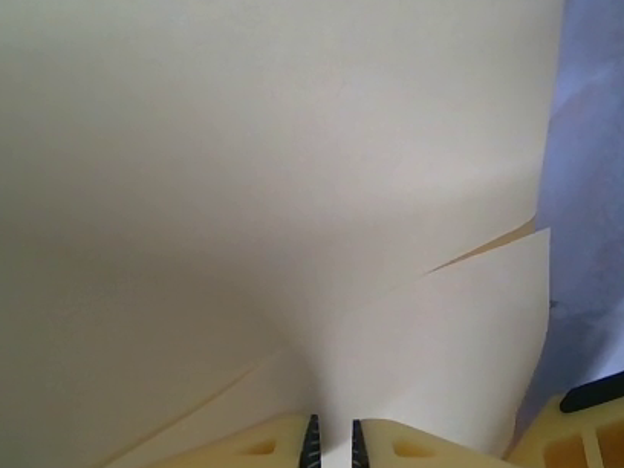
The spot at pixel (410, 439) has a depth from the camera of 3 inches.
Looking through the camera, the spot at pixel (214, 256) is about 3 inches away.
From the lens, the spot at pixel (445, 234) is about 4 inches away.
